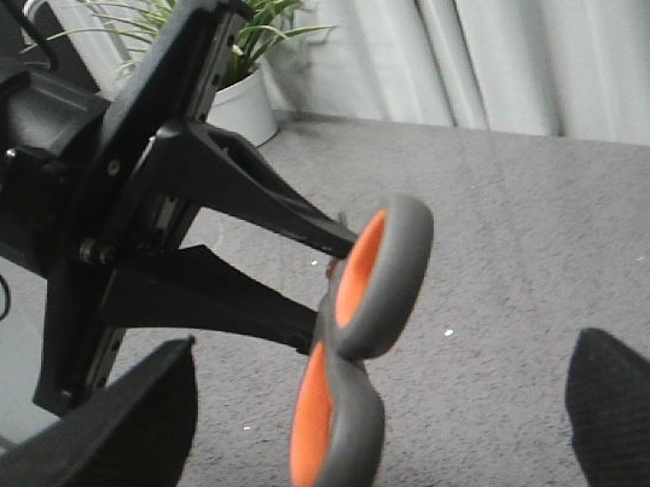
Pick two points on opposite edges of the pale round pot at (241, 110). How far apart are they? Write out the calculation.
Actual span ≈ 12.3 cm
Edges: (229, 87), (262, 143)
Span in the image = √((262 − 229)² + (143 − 87)²) = 65 px
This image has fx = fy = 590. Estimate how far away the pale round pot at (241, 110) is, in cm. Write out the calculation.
Distance from the camera = focal length × actual span ÷ span in the image = 590 × 12.3 ÷ 65 = 111.6 cm
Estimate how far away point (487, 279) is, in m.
0.58
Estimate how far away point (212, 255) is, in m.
0.23
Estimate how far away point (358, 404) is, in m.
0.12
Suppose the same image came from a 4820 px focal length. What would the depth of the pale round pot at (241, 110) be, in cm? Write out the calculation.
Distance from the camera = focal length × actual span ÷ span in the image = 4820 × 12.3 ÷ 65 = 912.1 cm
